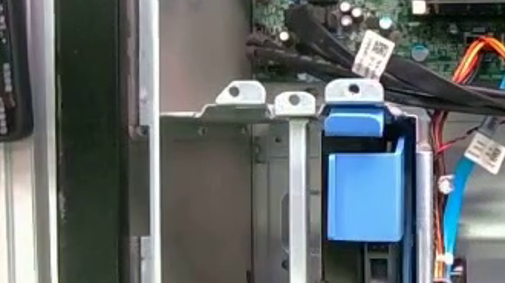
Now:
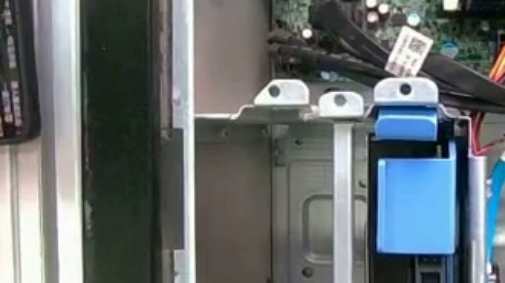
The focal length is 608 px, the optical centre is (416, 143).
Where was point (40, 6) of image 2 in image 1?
[33, 11]
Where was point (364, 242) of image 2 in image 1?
[319, 232]
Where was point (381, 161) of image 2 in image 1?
[331, 156]
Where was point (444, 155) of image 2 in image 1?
[392, 150]
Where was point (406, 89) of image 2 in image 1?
[354, 89]
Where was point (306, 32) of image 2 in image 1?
[283, 35]
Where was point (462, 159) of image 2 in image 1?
[410, 154]
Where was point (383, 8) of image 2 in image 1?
[356, 12]
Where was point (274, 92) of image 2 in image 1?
[234, 92]
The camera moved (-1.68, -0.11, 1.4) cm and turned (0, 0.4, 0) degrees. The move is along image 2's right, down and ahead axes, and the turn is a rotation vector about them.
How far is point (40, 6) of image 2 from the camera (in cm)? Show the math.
Match in image 1: (33, 11)
Lens distortion: too large to triangulate
Depth ≈ 33.1 cm
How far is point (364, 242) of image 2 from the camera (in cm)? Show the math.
Match in image 1: (319, 232)
Lens distortion: small
With the camera's turn undone = (319, 232) rotated by (0, -0.4, 0) degrees = (315, 232)
Disparity in x = 315 - 364 = -49 px
Pixels from centre = 315 - 416 = -101 px
Depth = (focal length · move right - pixels from centre · move ahead) / disparity = (608 · (-1.68) - (-101) · 1.4) / (-49) = (-1021.44 - (-141.4)) / (-49) = -880.04 / (-49) = 18.0 cm
